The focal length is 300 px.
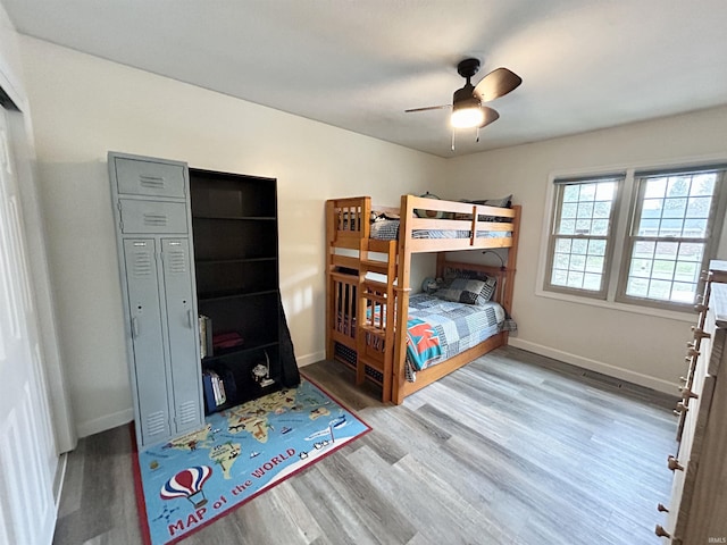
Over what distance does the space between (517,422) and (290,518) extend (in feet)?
5.67

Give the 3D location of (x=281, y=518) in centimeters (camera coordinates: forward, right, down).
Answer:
(152, -41, 123)

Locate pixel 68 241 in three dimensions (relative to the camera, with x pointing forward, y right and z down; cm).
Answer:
(189, -184, -19)

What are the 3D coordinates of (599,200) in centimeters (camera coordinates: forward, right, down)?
(312, 243, -74)

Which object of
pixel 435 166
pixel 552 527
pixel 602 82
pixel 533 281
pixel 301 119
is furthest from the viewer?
pixel 435 166

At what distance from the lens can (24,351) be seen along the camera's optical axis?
1.40m

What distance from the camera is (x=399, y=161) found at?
12.4 feet

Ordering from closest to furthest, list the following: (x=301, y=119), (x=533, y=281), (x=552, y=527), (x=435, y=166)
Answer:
1. (x=552, y=527)
2. (x=301, y=119)
3. (x=533, y=281)
4. (x=435, y=166)

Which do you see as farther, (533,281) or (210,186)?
(533,281)

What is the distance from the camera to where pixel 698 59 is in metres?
1.74

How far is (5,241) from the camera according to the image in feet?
4.32

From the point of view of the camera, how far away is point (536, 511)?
62.6 inches

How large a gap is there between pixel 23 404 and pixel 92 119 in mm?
1659

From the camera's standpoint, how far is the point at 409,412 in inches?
94.3

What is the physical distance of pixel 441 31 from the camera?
156 cm

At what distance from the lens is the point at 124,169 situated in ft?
5.65

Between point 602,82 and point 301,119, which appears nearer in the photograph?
point 602,82

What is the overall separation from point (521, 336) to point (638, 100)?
8.29ft

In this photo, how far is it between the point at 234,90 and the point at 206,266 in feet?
4.52

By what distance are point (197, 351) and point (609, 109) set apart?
370cm

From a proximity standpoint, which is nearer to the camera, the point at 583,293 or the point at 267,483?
the point at 267,483

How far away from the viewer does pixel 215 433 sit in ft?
6.91

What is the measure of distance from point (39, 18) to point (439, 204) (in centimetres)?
261
